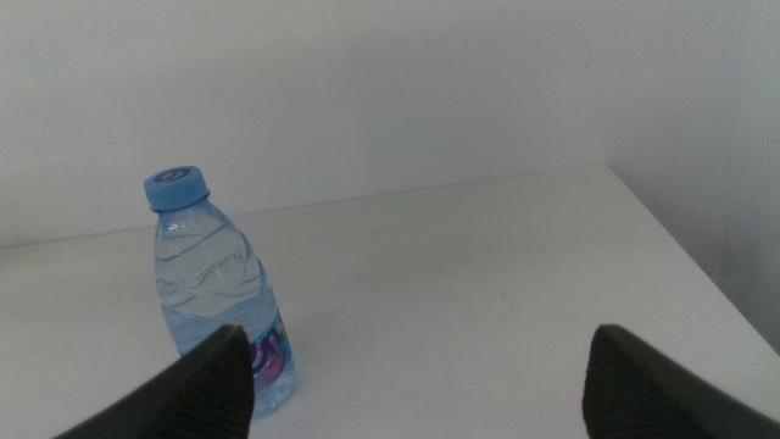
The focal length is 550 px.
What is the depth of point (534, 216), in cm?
54.7
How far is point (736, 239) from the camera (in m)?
0.625
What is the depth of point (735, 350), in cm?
34.4
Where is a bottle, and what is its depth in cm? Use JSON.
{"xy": [215, 292], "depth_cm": 31.6}
